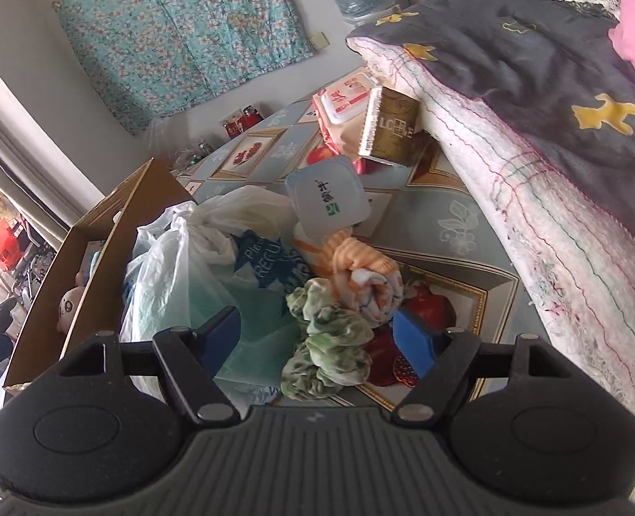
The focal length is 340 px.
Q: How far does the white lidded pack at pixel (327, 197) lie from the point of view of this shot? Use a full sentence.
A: The white lidded pack at pixel (327, 197) sits 29.1 cm from the camera.
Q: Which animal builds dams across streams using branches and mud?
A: The beaver
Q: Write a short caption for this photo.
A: A black gripper faces a cluttered surface with a plastic bag, rolled cloths and a cardboard box.
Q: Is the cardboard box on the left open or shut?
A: Open at the top
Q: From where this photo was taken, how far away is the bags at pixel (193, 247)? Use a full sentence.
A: The bags at pixel (193, 247) lies at roughly 26.7 cm from the camera.
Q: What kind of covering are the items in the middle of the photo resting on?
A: They are resting on a grey patterned covering with framed pictures of red fruit printed on it.
